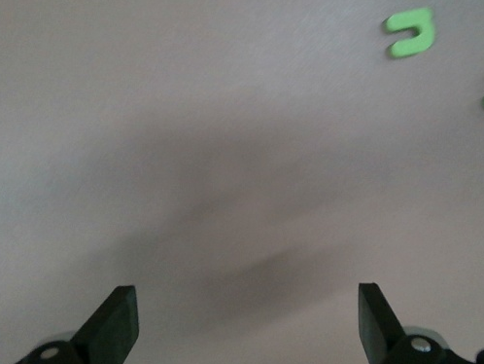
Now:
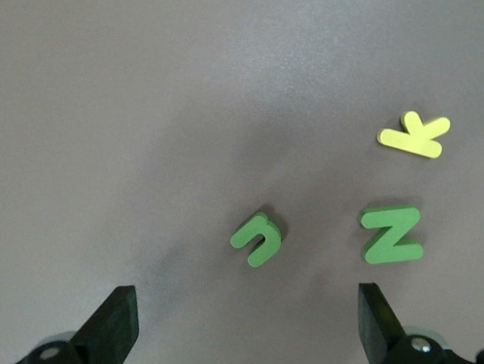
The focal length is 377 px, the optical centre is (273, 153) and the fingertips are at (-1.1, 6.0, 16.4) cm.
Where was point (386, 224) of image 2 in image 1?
out of view
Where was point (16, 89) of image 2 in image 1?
out of view
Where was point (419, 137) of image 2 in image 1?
out of view
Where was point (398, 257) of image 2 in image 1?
out of view
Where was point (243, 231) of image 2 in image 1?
[405, 15]
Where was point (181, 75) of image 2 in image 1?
out of view
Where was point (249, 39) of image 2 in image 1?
out of view
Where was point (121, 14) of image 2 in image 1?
out of view
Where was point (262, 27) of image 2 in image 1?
out of view
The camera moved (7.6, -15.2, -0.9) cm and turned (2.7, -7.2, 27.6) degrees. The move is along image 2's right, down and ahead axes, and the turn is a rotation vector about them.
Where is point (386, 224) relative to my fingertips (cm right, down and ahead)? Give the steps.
In image 1: out of view, so can't triangulate
Depth ≈ 20.4 cm
Right of the camera = (x − centre x) × depth / focal length = (386 − 273) × 20.4 / 377 = 6.1 cm
Down from the camera = (y − centre y) × depth / focal length = (224 − 153) × 20.4 / 377 = 3.8 cm
From the fingertips = (right, down, depth) − fingertips = (6.1, 3.8, 20.4) − (-1.1, 6.0, 16.4) = (7.2, -2.2, 4.0) cm
Is that point where the fingertips would close? no
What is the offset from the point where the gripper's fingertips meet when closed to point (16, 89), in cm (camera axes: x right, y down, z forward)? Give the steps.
In image 1: out of view, so can't triangulate
Depth ≈ 21.1 cm
Right of the camera ≈ -14.6 cm
Down from the camera ≈ -3.6 cm
From the fingertips = (right, down, depth) − fingertips = (-14.6, -3.6, 21.1) − (-1.1, 6.0, 16.4) = (-13.5, -9.6, 4.7) cm
Is that point where the fingertips would close? no
